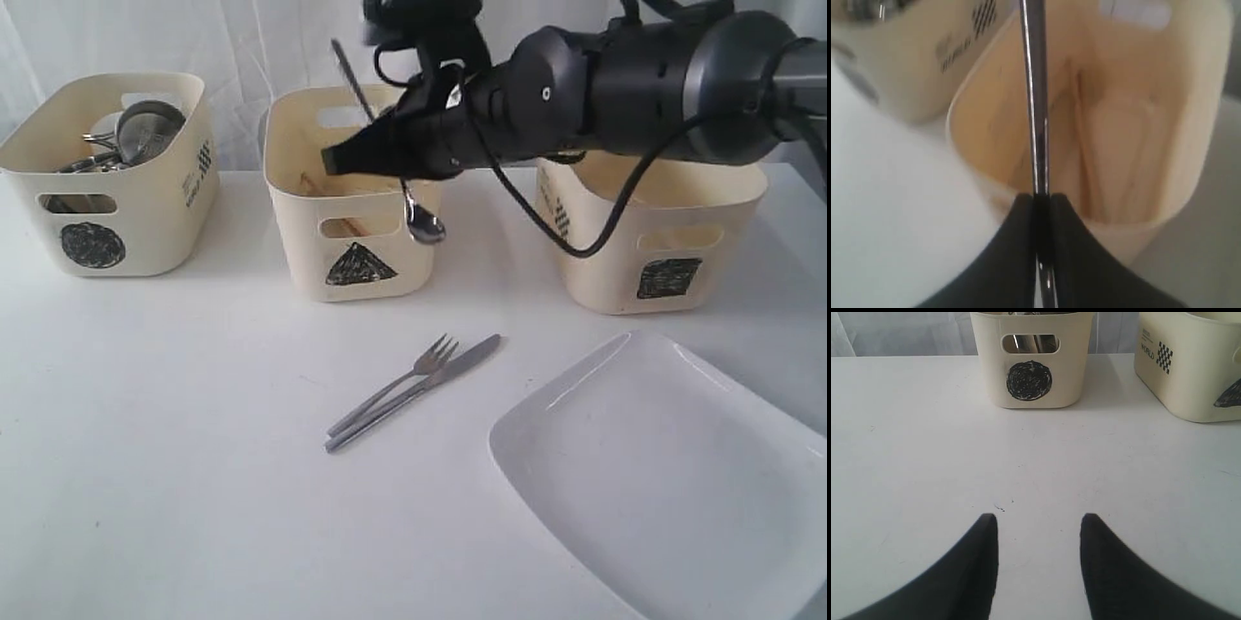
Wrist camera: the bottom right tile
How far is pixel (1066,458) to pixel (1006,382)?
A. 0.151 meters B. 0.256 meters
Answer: A
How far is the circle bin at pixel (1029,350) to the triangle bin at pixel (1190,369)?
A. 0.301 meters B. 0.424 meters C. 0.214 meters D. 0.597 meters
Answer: C
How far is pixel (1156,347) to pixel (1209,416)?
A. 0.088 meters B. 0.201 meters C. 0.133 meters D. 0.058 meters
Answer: C
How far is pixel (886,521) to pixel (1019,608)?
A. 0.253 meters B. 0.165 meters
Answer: B
